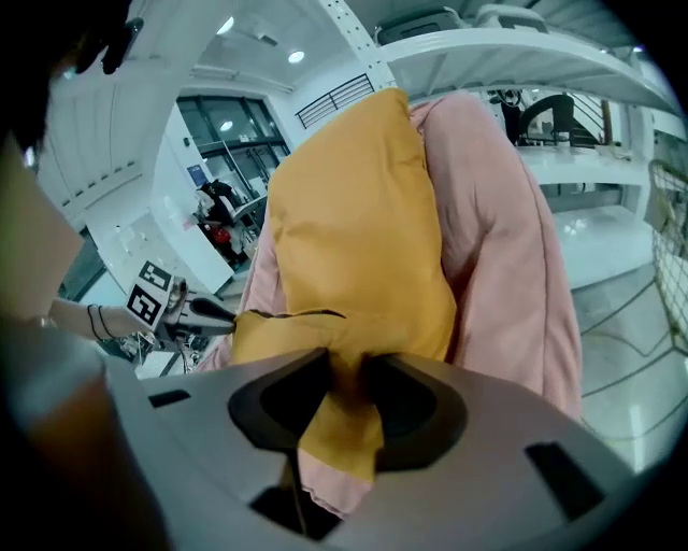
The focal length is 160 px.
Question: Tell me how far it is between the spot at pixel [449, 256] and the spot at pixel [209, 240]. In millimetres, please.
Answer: 3099 millimetres

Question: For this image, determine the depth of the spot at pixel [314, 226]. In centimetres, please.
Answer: 24.6 centimetres

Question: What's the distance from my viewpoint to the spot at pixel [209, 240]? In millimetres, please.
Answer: 2098 millimetres

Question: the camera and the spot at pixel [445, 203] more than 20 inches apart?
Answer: No

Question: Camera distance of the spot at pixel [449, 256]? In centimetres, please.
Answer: 25.0 centimetres

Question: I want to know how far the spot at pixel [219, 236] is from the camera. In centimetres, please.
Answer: 230.1 centimetres

